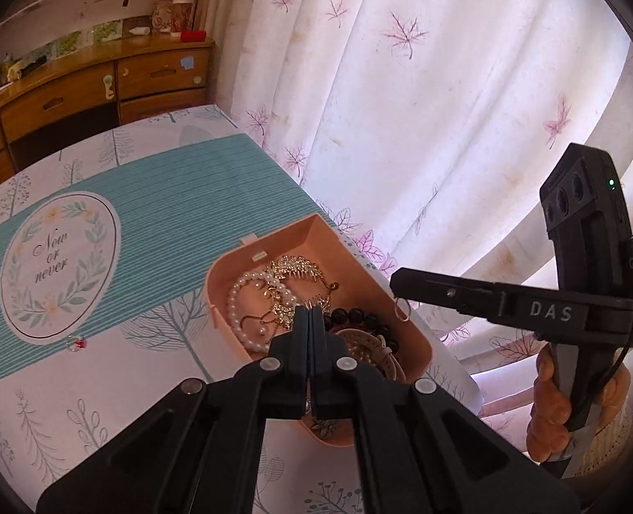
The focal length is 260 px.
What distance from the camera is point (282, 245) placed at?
246mm

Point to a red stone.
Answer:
(77, 342)

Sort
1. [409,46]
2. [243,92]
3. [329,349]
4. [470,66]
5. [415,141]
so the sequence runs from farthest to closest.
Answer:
[243,92] > [415,141] > [409,46] > [470,66] > [329,349]

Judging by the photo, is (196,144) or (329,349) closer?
(329,349)

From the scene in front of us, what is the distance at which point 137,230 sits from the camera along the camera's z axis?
228 mm

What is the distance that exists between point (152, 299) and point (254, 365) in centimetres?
17.5

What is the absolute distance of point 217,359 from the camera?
190 millimetres

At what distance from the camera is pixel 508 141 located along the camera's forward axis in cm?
20.0

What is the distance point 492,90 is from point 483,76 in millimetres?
23

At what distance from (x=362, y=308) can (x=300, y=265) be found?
2.98 inches

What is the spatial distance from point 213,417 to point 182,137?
16.16 inches

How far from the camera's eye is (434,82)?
25.1cm

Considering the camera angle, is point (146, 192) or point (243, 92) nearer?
point (146, 192)

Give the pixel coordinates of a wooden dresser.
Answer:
(92, 91)

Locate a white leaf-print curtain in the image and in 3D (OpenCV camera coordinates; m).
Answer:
[419, 128], at (0.147, -0.178, 0.302)

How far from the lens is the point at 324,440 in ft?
0.542

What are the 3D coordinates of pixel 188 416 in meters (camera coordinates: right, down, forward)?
(-0.034, 0.045, 0.053)

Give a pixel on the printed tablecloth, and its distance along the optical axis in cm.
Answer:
(150,198), 25.5 cm

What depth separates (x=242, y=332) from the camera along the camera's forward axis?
20.3 cm

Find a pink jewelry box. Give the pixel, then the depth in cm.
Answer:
(275,237), 22.5 cm

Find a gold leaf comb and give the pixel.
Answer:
(297, 268)

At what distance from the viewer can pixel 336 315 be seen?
226mm

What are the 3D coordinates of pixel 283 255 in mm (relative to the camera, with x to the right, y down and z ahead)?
(-34, -1, 262)
